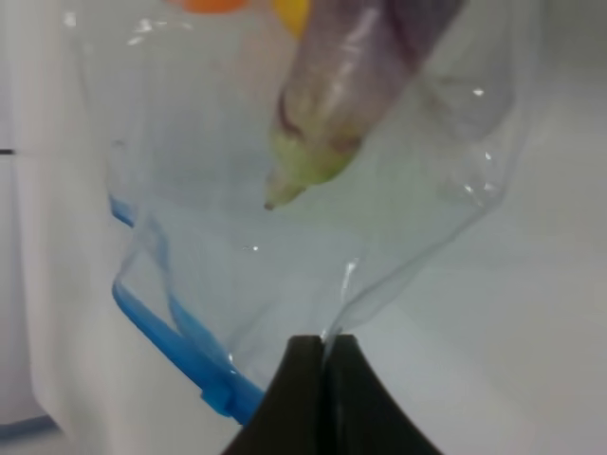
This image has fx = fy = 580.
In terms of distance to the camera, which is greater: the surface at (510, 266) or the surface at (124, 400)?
That's the surface at (124, 400).

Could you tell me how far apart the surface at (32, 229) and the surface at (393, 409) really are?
~20.7 inches

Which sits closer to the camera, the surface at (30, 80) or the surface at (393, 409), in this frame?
It's the surface at (393, 409).

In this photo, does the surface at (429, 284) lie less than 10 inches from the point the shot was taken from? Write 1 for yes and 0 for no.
1

